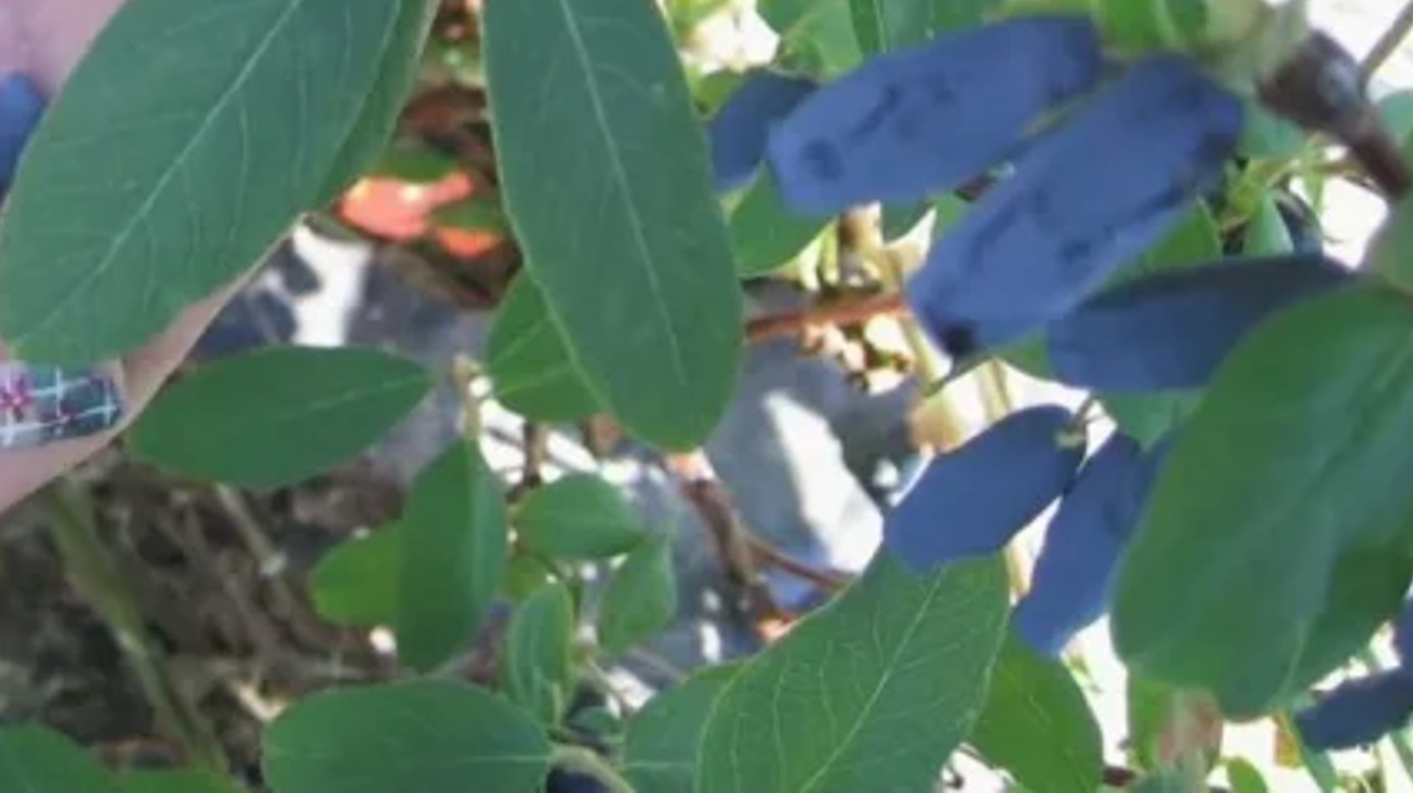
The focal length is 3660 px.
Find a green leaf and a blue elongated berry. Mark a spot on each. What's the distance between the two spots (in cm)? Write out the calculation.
Green leaf: pixel (611, 168), depth: about 24.4 cm
Blue elongated berry: pixel (931, 114), depth: about 21.5 cm
Offset across the image: about 1.6 cm
Depth offset = 24.4 - 21.5 = 2.9 cm
Distance = sqrt(offset across the image^2 + depth offset^2) = sqrt(1.6^2 + 2.9^2) = 3.3 cm
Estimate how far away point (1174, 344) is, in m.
0.217
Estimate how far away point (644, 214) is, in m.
0.242
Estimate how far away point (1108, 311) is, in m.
0.217
